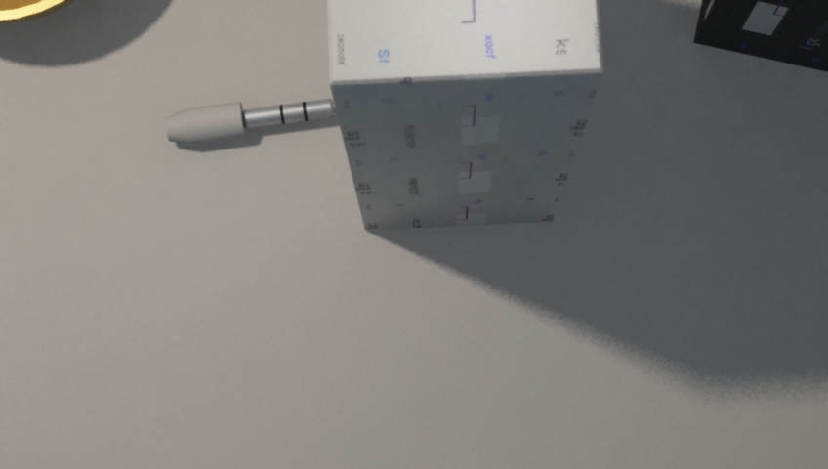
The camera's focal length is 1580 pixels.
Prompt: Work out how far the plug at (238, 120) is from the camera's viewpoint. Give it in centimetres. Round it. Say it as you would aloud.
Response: fifty-one centimetres

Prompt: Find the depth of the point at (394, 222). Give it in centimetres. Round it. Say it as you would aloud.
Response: fifty centimetres

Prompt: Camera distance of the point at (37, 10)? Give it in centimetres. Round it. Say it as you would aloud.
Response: fifty centimetres

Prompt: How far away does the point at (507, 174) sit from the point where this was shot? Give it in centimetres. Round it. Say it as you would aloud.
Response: forty-four centimetres

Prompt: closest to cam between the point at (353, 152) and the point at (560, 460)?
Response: the point at (353, 152)

